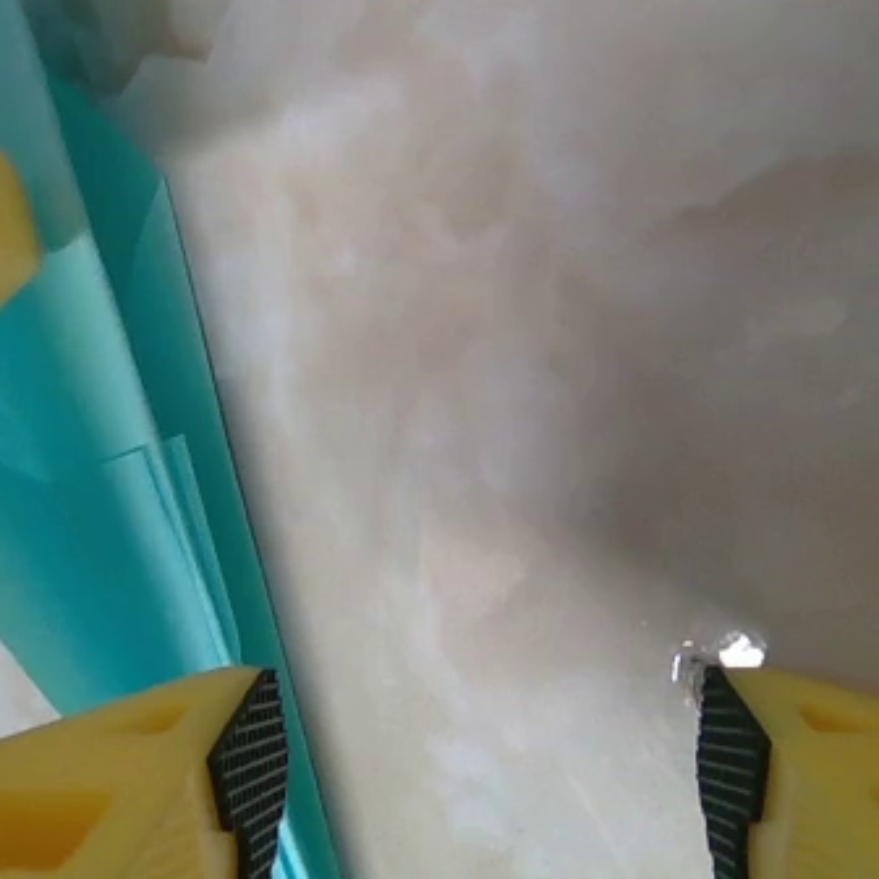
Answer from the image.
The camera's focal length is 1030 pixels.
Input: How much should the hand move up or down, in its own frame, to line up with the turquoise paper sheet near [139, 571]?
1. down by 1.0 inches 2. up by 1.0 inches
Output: 1.
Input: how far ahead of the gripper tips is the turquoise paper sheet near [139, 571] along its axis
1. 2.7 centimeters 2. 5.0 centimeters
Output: 2.
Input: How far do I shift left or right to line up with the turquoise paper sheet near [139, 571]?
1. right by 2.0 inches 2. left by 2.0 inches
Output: 2.
